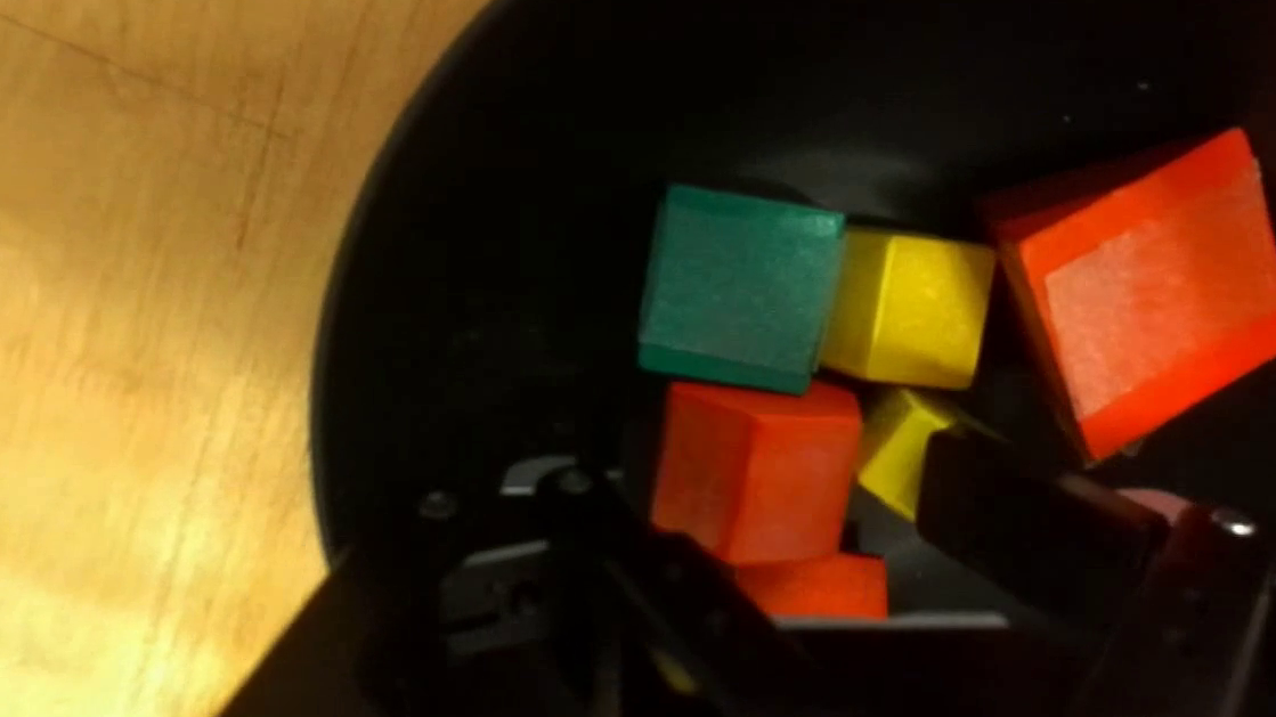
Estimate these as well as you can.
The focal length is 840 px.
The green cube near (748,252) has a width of 0.034 m.
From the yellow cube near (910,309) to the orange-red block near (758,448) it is 0.039 m.
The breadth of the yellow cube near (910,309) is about 0.028 m.
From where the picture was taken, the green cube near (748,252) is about 0.152 m away.
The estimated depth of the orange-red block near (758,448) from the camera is 0.147 m.
